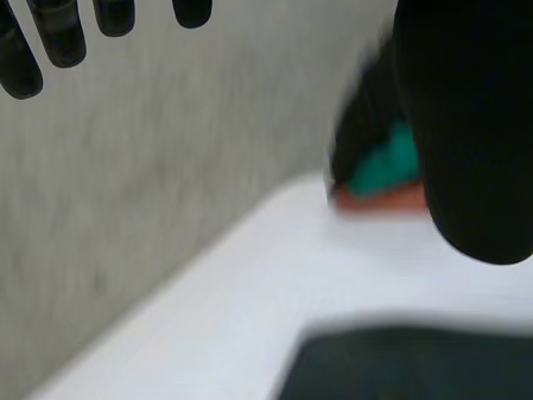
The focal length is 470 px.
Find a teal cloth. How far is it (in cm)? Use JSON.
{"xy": [389, 167], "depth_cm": 54.0}
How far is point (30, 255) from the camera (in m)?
0.625
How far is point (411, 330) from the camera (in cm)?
37.4
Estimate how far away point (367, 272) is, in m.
0.483
